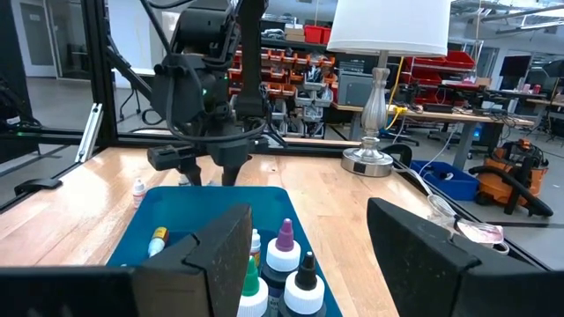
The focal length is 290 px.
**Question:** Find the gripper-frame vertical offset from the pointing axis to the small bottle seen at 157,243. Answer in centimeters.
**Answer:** Down by 16.4 cm.

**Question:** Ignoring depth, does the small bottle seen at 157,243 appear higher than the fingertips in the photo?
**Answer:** No.

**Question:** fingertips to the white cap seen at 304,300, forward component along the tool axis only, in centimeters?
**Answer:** 4.8 cm.

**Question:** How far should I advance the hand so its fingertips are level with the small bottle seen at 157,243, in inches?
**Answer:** 7.7 in.

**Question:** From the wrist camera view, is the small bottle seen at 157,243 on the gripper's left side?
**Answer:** Yes.

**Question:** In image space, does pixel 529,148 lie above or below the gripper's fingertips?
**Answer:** Above.

